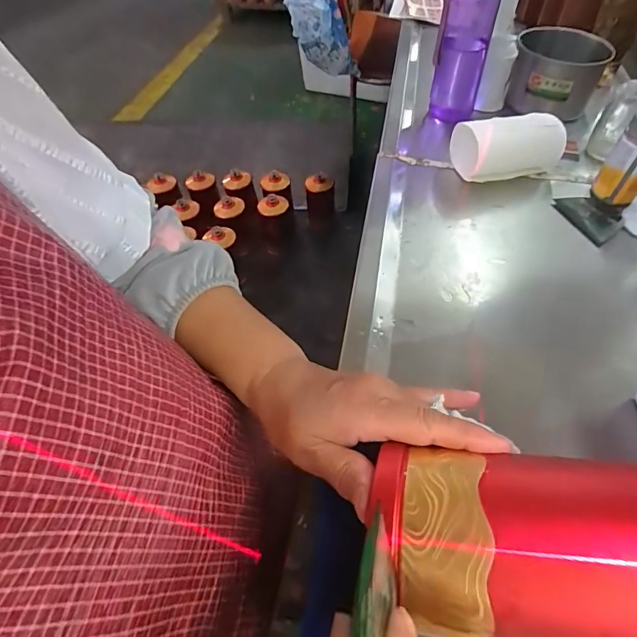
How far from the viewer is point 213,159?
1.827 meters

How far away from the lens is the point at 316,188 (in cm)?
119.8

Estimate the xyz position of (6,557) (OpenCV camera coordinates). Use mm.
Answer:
(-103, 79, 153)

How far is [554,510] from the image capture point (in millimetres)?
194

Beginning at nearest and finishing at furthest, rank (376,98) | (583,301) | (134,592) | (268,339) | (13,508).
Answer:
(13,508), (134,592), (268,339), (583,301), (376,98)

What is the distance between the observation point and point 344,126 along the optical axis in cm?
160.8

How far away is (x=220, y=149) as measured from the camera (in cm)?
183.4

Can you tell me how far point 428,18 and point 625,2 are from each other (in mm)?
387

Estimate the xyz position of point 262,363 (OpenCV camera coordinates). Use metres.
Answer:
(-0.036, 0.029, 0.285)

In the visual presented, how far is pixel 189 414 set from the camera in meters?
0.246

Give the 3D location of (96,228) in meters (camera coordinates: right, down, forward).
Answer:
(-0.139, -0.058, 0.270)

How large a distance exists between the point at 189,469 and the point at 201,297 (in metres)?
0.127

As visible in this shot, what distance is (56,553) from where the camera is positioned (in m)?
0.172

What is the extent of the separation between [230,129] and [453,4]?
5.591ft

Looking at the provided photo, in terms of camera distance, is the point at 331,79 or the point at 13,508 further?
the point at 331,79

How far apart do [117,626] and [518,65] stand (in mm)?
760

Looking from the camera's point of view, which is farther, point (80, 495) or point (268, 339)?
point (268, 339)

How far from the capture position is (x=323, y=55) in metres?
1.217

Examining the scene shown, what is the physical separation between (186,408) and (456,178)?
0.464 metres

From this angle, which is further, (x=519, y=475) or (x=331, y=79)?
(x=331, y=79)

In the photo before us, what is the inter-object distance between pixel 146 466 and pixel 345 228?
1167 mm

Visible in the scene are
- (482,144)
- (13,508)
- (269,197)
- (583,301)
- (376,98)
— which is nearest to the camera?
(13,508)

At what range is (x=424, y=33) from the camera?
0.853 meters
